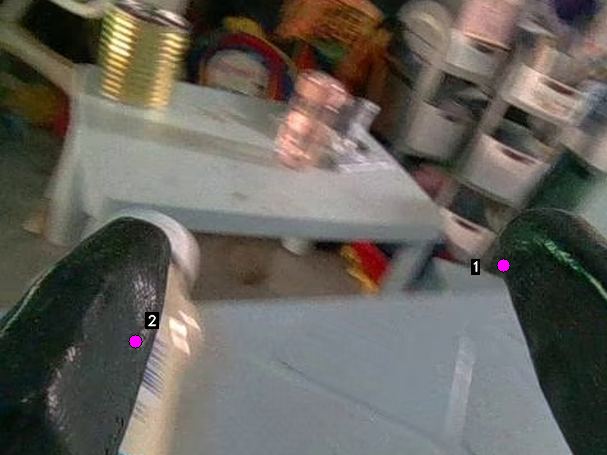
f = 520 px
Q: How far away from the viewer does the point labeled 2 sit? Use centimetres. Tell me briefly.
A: Approximately 8.4 cm.
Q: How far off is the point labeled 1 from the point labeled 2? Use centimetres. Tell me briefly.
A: 6.9 cm or so.
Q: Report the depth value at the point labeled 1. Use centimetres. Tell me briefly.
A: Estimated at 10.2 cm.
